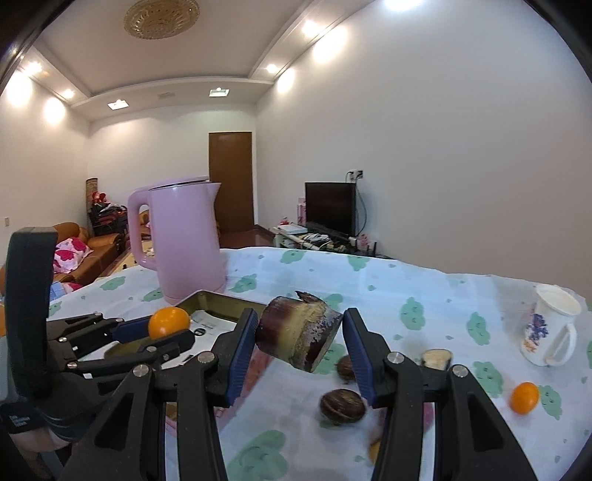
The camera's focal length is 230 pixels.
(1) Using depth, how far is the spot at pixel column 340, row 192 from the spot at pixel column 254, row 447? Answer in a sentence.
Solution: The Euclidean distance from the spot at pixel column 340, row 192 to the spot at pixel column 254, row 447 measures 1.885 m.
(2) Distance between the spot at pixel column 231, row 312 and the spot at pixel column 396, row 341 please
Answer in a sentence.
Solution: As the crow flies, the spot at pixel column 231, row 312 to the spot at pixel column 396, row 341 is 0.244 m.
(3) If I drew a straight line from the spot at pixel column 291, row 190 to the spot at pixel column 395, row 232, how long would it be? Answer in a sentence.
Solution: The segment joining the spot at pixel column 291, row 190 and the spot at pixel column 395, row 232 has a length of 1.787 m.
(4) What's the depth to the spot at pixel column 231, row 312? Answer in a sentence.
Solution: The z-distance from the camera to the spot at pixel column 231, row 312 is 0.328 m.
